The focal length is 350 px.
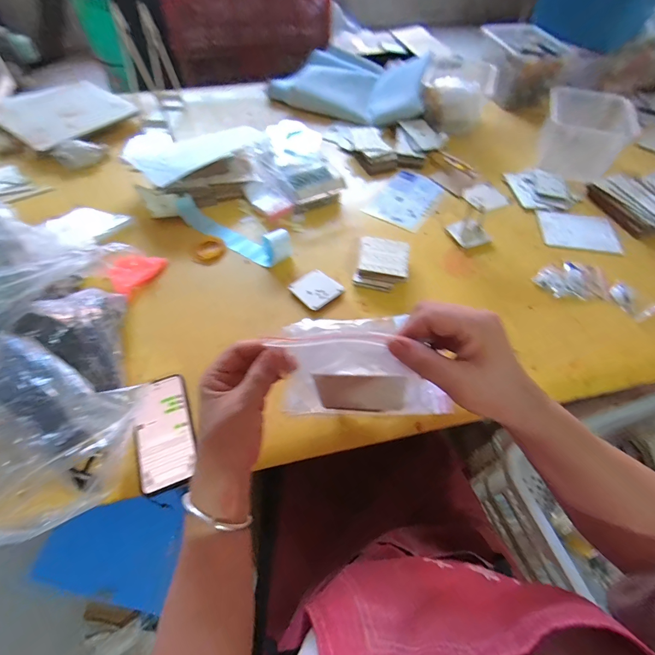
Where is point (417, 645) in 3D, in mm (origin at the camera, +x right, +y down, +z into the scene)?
(63, 222, 243)

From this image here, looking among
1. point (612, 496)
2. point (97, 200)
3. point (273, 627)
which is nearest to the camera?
point (612, 496)

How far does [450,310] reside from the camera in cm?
27.5

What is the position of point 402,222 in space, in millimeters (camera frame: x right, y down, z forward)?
(168, -233, 776)

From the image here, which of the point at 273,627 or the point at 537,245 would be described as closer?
the point at 273,627

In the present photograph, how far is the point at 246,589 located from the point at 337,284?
46.7 cm

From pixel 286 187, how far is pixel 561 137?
75.2cm

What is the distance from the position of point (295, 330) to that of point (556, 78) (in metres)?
1.211

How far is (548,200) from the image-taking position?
82.0 centimetres

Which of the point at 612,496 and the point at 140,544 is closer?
the point at 612,496

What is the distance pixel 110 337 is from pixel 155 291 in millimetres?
155

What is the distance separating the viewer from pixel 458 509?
55.8 centimetres

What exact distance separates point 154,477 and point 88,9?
2353 millimetres

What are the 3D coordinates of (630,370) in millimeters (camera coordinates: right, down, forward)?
(491, 70, 566)

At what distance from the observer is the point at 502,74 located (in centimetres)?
118.5

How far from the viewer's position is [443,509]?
21.86 inches

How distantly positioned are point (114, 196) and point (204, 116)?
1.360ft

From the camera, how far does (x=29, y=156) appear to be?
902 millimetres

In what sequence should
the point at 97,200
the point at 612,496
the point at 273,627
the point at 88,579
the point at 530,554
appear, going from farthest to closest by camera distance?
the point at 97,200 > the point at 88,579 > the point at 530,554 > the point at 273,627 > the point at 612,496

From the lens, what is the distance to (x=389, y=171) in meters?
0.897

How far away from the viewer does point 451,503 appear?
561 millimetres

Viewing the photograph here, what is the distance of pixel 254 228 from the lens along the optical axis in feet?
2.481

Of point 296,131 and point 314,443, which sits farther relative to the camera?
point 296,131
